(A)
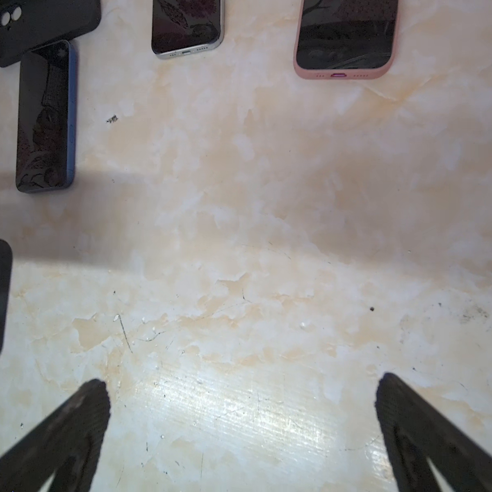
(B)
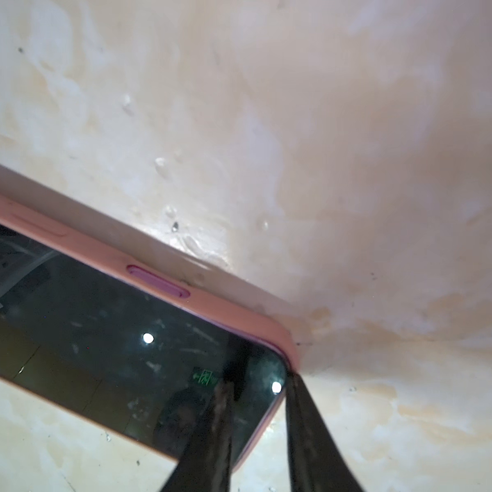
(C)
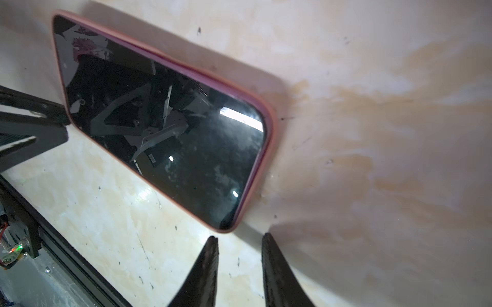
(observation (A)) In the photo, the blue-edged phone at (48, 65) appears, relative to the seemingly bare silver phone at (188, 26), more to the left.
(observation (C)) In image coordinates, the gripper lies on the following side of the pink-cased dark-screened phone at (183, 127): right.
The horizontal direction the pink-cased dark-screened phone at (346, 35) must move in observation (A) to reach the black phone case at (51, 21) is left.
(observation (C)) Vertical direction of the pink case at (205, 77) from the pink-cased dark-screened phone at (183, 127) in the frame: up
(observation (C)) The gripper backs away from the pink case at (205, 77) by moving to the right.
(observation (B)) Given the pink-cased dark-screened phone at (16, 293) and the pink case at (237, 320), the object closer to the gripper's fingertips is the pink case.
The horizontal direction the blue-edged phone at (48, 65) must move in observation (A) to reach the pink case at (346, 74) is right.
